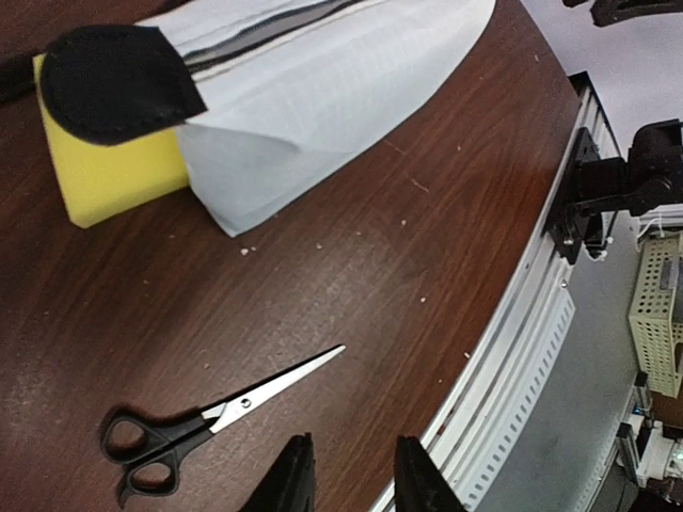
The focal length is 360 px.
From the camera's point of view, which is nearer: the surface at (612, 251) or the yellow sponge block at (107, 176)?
The yellow sponge block at (107, 176).
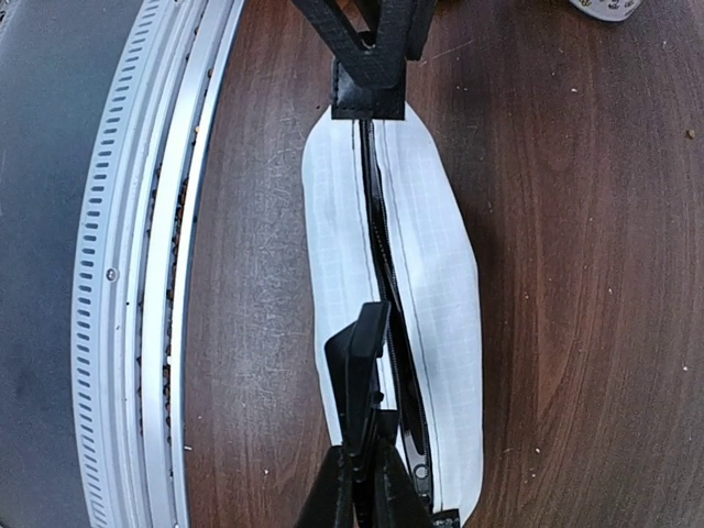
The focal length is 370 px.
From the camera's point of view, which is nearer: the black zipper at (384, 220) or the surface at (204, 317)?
The black zipper at (384, 220).
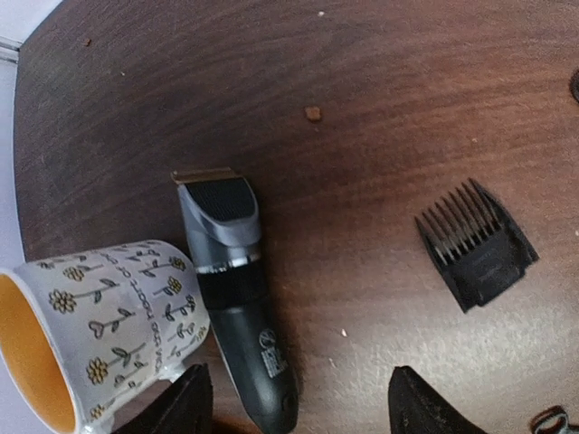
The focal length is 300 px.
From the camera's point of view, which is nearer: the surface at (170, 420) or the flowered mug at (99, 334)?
The surface at (170, 420).
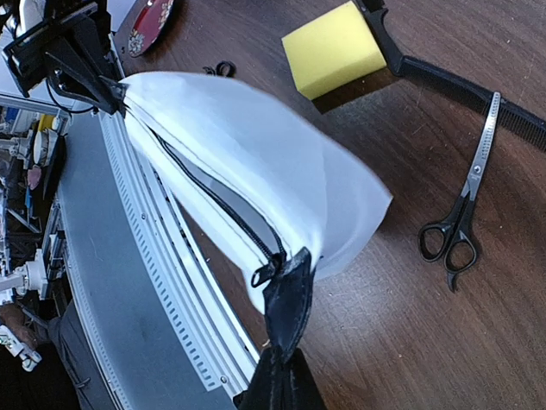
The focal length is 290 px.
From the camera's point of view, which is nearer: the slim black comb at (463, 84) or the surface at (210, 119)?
The surface at (210, 119).
